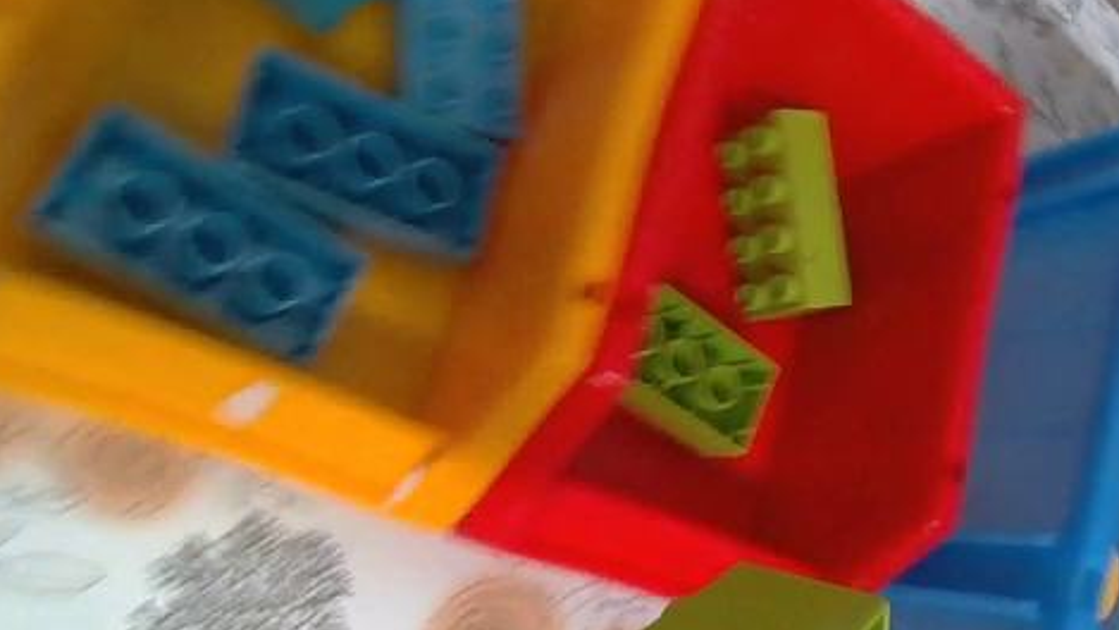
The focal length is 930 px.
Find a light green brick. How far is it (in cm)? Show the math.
Position in the image: (781, 173)
Opposite edges: (771, 114), (796, 312)
Apparent size = √((796 - 771)² + (312 - 114)²) = 200 px
Real size ≈ 6.4 cm
Depth = focal length · real size / apparent size = 930 · 6.4 / 200 = 29.8 cm
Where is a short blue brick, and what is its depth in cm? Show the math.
Position in the image: (161, 215)
Opposite edges: (165, 302), (235, 169)
Apparent size = √((235 - 165)² + (302 - 169)²) = 150 px
Real size ≈ 3.4 cm
Depth = focal length · real size / apparent size = 930 · 3.4 / 150 = 21.1 cm
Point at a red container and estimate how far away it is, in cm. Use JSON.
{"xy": [843, 490], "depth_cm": 28.5}
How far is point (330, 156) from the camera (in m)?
0.223
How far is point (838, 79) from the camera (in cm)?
29.0
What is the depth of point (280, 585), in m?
0.235
